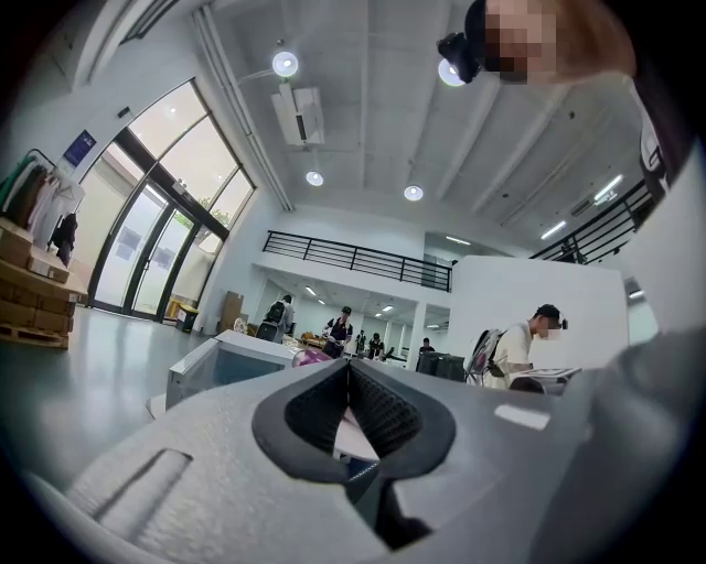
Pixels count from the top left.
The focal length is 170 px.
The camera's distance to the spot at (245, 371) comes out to 0.7 m.
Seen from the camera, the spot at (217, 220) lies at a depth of 3.4 m.
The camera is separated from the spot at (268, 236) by 5.2 m.
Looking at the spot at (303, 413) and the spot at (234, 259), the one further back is the spot at (234, 259).
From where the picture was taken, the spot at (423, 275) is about 4.6 m away.
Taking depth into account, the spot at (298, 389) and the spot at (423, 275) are 5.0 m apart.
